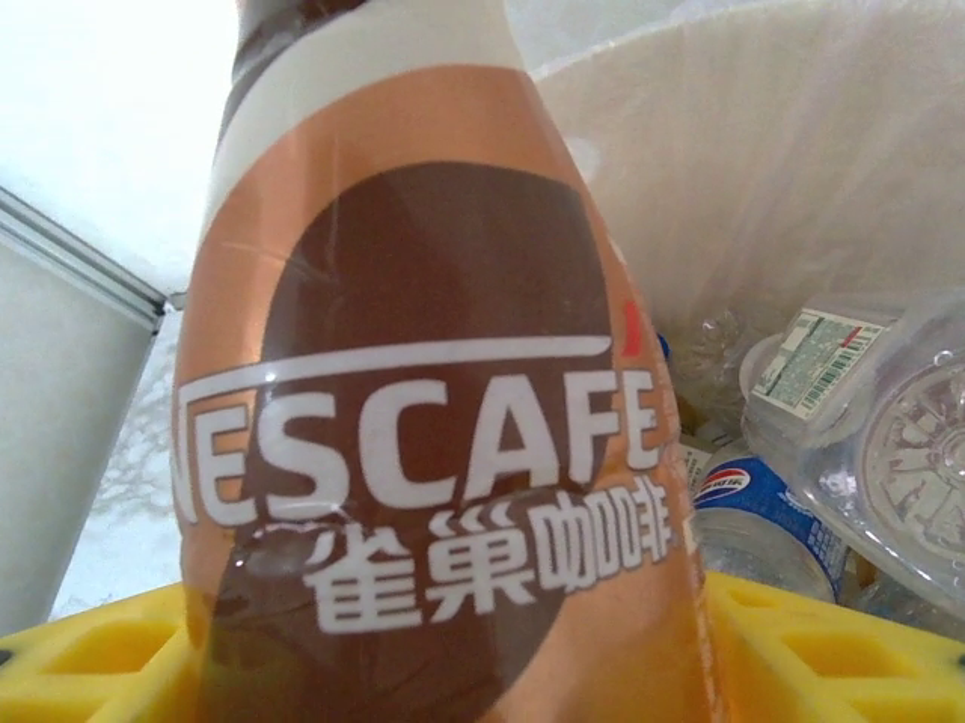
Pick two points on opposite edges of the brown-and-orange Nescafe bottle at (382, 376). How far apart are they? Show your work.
True size ≈ 5.5 cm
Endpoints: (174, 397), (659, 350)
Size in the image = sqrt((659 - 174)^2 + (397 - 350)^2) = 487 px
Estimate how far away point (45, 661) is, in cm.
6.2
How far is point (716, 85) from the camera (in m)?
0.203
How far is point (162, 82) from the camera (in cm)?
46.1
